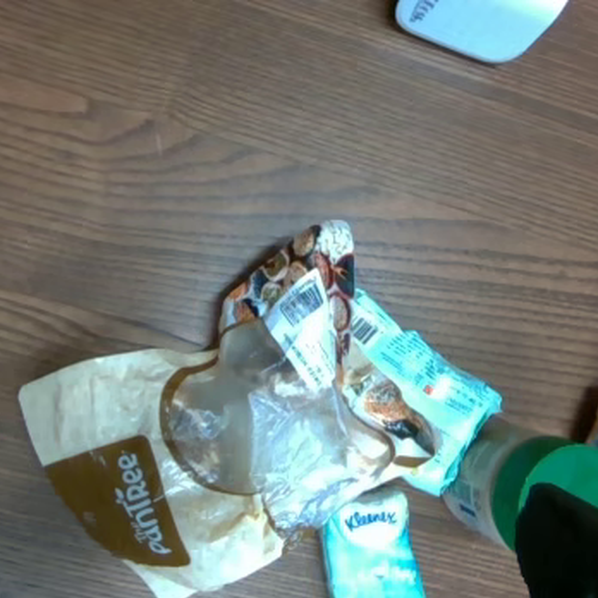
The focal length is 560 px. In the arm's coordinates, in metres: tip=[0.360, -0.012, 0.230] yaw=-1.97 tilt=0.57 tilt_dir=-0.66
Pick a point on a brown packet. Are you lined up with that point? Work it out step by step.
Brown packet: at (207, 449)
Spot straight below the gripper: (185, 410)
Offset right in the image ≈ 0.011 m
Offset up in the image ≈ -0.018 m
Image right, in the arm's axes = (cos(yaw), sin(yaw)) = (cos(-1.97), sin(-1.97)) = (-0.389, -0.921)
Image up, in the arm's axes = (-sin(yaw), cos(yaw)) = (0.921, -0.389)
Move = offset right * image right + offset up * image up = 0.011 * (-0.389, -0.921) + (-0.018) * (0.921, -0.389) = (-0.021, -0.003) m
Goal = tip + move = (0.360, -0.012) + (-0.021, -0.003) = (0.339, -0.015) m
Distance to move = sqrt((-0.021)^2 + (-0.003)^2) = 0.021 m
Lined up (within 0.02 m)? 0.021 >= 0.02, so no
